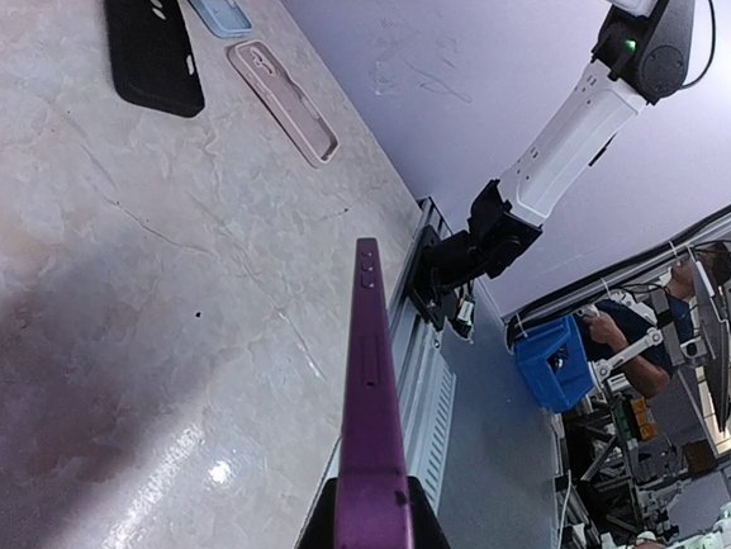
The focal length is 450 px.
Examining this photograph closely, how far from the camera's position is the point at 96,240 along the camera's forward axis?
0.633ft

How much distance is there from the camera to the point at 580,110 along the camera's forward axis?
41.5cm

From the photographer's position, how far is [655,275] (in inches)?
27.12

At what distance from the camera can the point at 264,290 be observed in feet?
0.951

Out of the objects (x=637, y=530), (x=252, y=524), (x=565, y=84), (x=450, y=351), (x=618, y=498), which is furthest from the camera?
(x=618, y=498)

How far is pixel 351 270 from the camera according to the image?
0.403 meters

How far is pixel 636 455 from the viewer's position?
3144 mm

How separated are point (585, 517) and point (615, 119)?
29.45 inches

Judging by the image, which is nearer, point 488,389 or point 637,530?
point 488,389

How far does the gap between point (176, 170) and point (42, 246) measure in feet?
0.375

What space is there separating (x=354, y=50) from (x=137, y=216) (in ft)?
1.852

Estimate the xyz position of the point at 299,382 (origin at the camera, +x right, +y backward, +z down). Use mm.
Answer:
(-42, -279, 69)

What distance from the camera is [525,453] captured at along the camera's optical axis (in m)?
0.601

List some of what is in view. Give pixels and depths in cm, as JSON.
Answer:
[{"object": "black phone case", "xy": [151, 38], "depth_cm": 27.7}]

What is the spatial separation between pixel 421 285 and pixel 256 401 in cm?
30.3

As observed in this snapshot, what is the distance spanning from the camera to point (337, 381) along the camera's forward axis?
31.4cm

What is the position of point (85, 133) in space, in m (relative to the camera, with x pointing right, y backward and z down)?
(-0.156, -0.207, -0.078)

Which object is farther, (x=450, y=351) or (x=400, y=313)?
(x=450, y=351)
